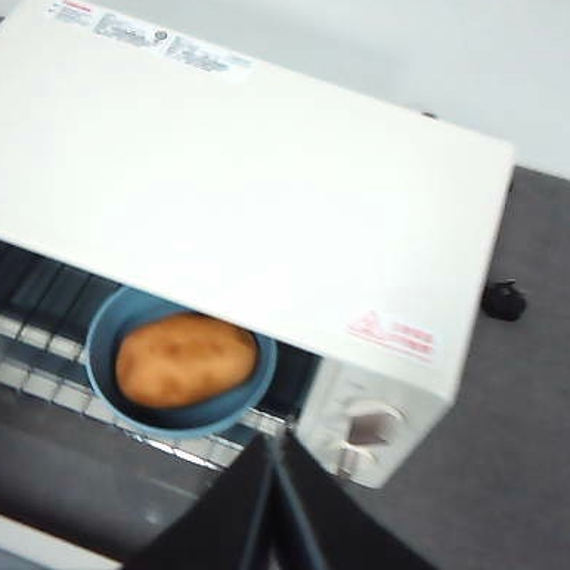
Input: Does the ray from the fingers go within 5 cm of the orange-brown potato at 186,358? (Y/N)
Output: N
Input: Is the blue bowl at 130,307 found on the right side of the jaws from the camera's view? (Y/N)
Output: N
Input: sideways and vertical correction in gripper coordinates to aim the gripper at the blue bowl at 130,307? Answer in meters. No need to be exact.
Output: left by 0.09 m and down by 0.07 m
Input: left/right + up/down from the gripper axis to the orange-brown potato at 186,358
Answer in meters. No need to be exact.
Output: left by 0.06 m and down by 0.10 m
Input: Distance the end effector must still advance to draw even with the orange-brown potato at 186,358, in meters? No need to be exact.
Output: 0.26 m
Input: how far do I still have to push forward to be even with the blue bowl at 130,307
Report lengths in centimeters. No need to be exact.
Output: 29 cm
